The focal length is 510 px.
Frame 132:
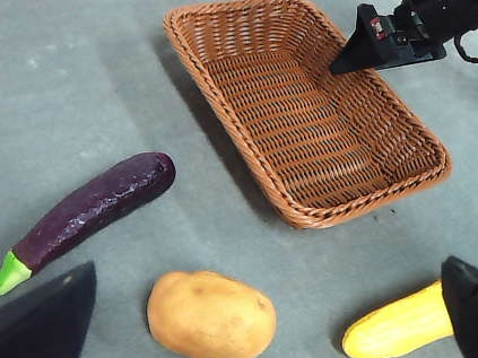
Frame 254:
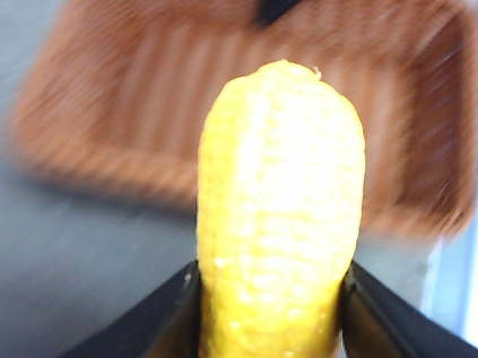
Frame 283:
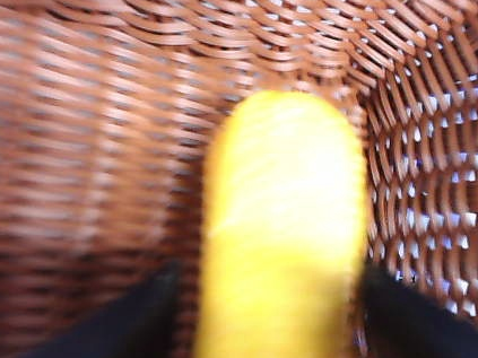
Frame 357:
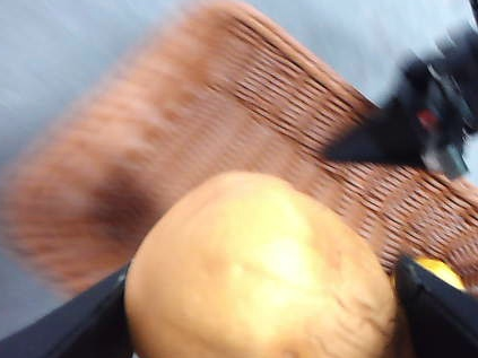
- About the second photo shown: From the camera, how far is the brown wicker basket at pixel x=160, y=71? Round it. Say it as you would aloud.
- forty-nine centimetres
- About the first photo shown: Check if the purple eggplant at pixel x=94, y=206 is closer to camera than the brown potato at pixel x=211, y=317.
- no
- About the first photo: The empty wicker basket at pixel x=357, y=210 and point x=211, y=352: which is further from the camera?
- the empty wicker basket at pixel x=357, y=210
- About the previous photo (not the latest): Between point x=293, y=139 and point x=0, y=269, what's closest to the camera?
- point x=293, y=139
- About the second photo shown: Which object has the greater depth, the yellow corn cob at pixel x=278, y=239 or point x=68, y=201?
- point x=68, y=201
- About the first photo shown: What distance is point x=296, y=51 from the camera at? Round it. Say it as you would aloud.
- sixty-two centimetres
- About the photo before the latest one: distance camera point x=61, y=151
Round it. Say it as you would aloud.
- sixteen centimetres
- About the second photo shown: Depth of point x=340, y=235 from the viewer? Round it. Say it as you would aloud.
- twelve centimetres
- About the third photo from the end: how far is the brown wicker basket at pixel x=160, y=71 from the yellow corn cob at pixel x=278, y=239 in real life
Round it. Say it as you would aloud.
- forty-one centimetres
